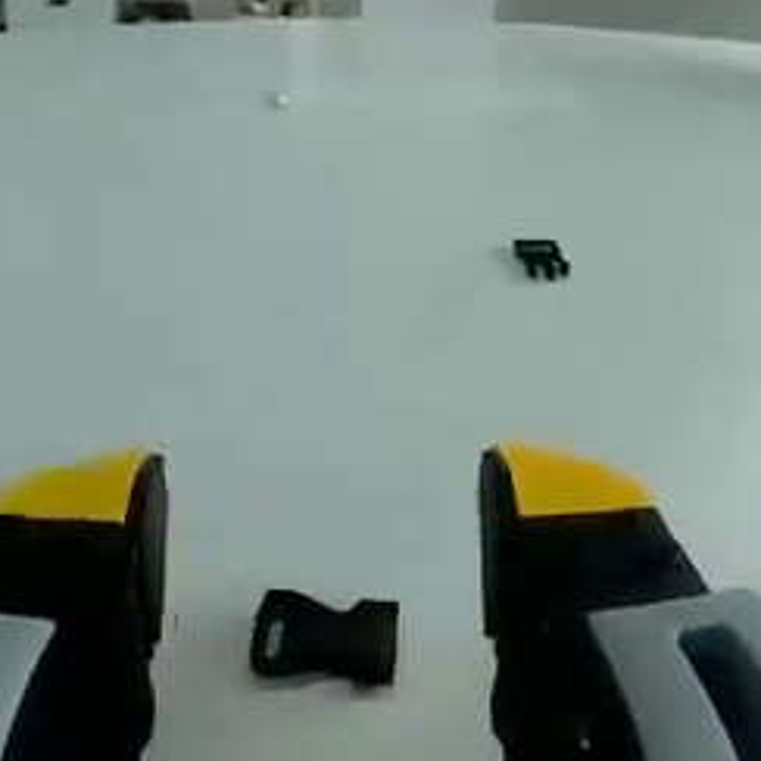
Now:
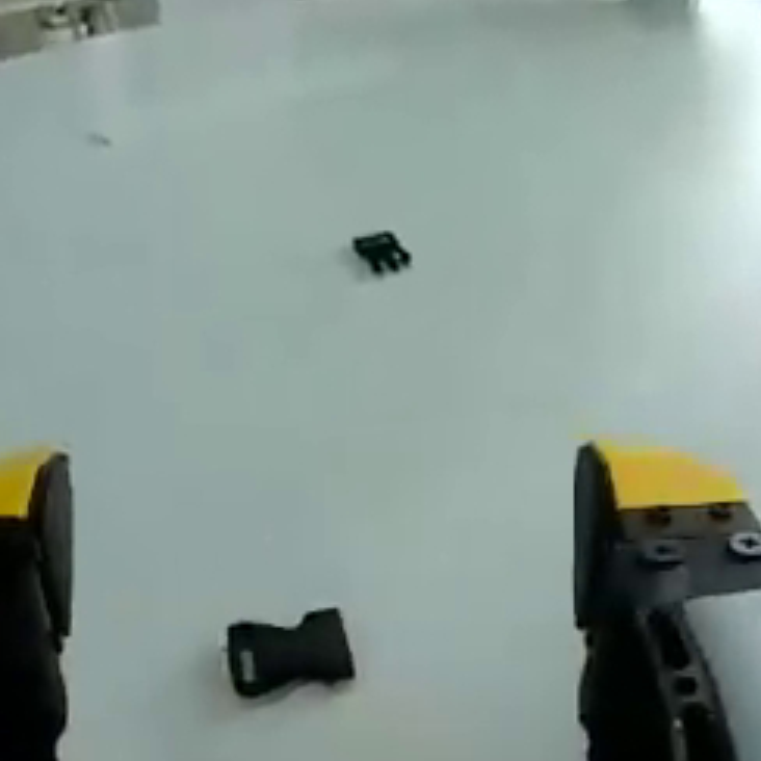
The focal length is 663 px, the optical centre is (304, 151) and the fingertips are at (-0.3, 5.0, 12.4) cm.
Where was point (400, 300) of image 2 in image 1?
[544, 315]
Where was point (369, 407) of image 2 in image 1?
[488, 412]
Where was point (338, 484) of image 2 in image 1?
[435, 480]
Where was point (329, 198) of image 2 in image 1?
[493, 206]
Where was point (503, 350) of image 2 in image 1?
[638, 389]
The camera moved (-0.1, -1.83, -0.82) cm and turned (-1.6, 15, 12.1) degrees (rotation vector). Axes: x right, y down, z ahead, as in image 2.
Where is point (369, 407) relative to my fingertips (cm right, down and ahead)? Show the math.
Same point in image 1: (488, 412)
Lens distortion: large, but it mostly cancels out here
Corrected for the turn = (488, 412) rotated by (1.6, -15, -12.1) degrees = (356, 356)
Parallax in y = 356 − 407 = -51 px
Pixels from centre = 356 − 151 = 205 px
Depth = (focal length × move down − pixels from centre × move ahead) ÷ parallax = (663 × (-1.83) − 205 × (-0.82)) ÷ (-51) = (-1213.29 − (-168.1)) ÷ (-51) = -1045.19 ÷ (-51) = 20.5 cm
Right of the camera ≈ 2.1 cm
Down from the camera ≈ 8.3 cm
From the fingertips = (right, down, depth) − fingertips = (2.1, 8.3, 20.5) − (-0.3, 5.0, 12.4) = (2.4, 3.3, 8.1) cm
Between the fingers? no
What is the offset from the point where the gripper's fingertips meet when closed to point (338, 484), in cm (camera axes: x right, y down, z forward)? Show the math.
Same point in image 1: (435, 480)
Lens distortion: too large to triangulate
Depth by eye ≈ 18.1 cm
Right of the camera ≈ 1.0 cm
Down from the camera ≈ 10.0 cm
From the fingertips = (right, down, depth) − fingertips = (1.0, 10.0, 18.1) − (-0.3, 5.0, 12.4) = (1.3, 5.0, 5.7) cm
Between the fingers? no
